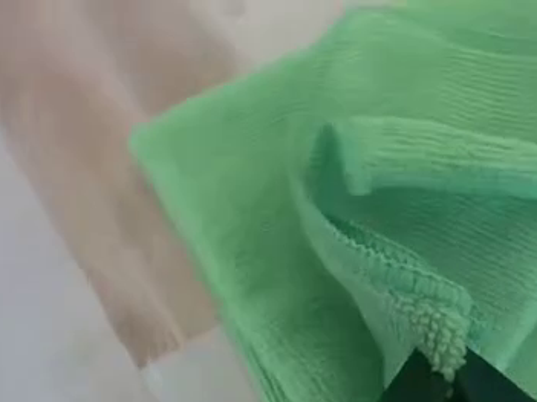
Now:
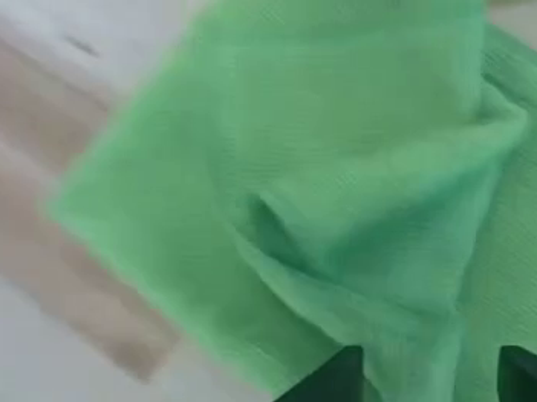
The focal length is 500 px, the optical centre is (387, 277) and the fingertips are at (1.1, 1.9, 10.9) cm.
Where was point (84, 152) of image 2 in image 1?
[190, 99]
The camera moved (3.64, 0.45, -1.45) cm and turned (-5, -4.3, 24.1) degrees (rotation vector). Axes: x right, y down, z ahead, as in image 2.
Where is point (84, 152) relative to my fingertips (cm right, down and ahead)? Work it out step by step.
Same point in image 1: (190, 99)
Lens distortion: small
Corrected for the turn = (190, 99) rotated by (5, 4.3, -24.1) degrees = (163, 145)
Disparity in x = 163 − 84 = 79 px
Pixels from centre = 163 − 387 = -224 px
Depth = (focal length × move right − pixels from centre × move ahead) ÷ disparity = (500 × 3.64 − (-224) × (-1.45)) ÷ 79 = (1820 − 324.8) ÷ 79 = 1495.2 ÷ 79 = 18.9 cm
Right of the camera = (x − centre x) × depth ÷ focal length = (84 − 387) × 18.9 ÷ 500 = -11.5 cm
Down from the camera = (y − centre y) × depth ÷ focal length = (152 − 277) × 18.9 ÷ 500 = -4.7 cm
From the fingertips = (right, down, depth) − fingertips = (-11.5, -4.7, 18.9) − (1.1, 1.9, 10.9) = (-12.6, -6.6, 8.0) cm
Is that point where the fingertips would close? no
